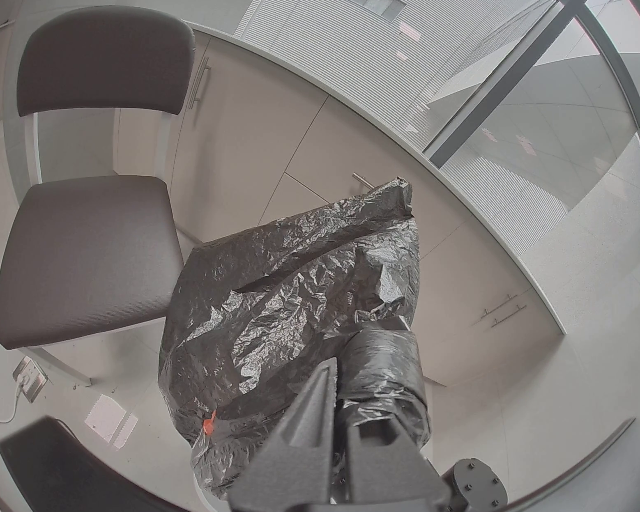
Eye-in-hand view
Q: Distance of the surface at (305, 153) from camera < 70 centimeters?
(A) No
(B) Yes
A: B
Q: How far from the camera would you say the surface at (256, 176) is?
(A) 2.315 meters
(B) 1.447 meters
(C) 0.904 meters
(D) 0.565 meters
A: D
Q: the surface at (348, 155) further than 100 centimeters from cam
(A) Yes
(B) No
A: B
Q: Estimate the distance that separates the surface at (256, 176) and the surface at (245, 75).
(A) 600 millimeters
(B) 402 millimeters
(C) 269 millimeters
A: C
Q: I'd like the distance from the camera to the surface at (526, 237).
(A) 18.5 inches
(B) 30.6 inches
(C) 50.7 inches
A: B
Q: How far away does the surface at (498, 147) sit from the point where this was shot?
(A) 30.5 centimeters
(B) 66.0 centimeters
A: B
